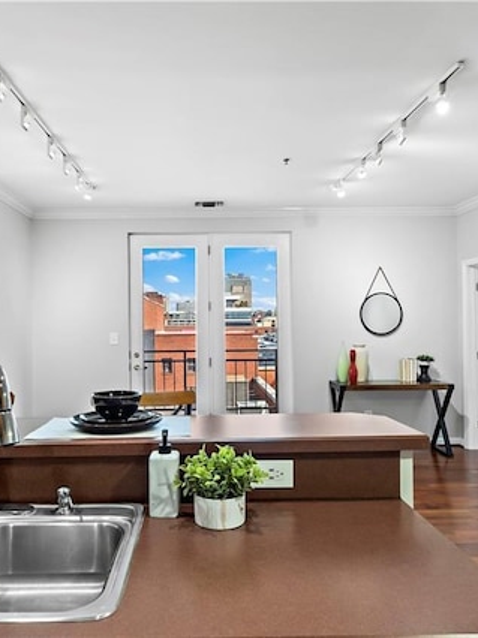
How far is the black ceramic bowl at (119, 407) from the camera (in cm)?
142.7
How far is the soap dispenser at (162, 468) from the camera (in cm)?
121.5
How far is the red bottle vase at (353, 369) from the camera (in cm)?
533.2
